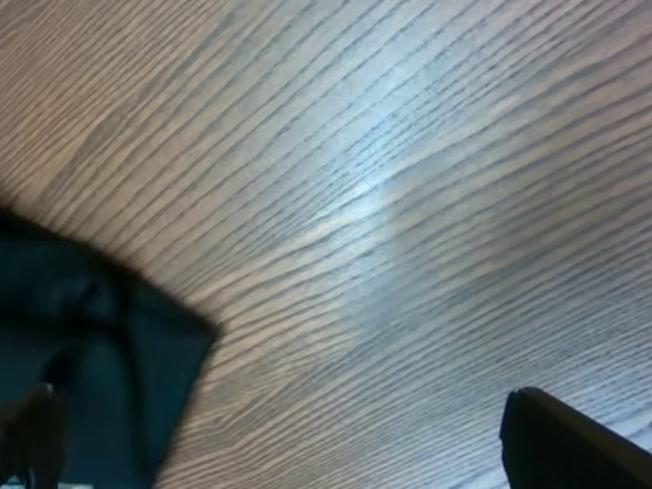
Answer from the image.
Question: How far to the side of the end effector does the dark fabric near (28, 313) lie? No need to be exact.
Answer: left: 17 centimetres

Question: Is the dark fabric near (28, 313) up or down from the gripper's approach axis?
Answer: down

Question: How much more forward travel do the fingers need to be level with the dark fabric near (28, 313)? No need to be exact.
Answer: 22 centimetres

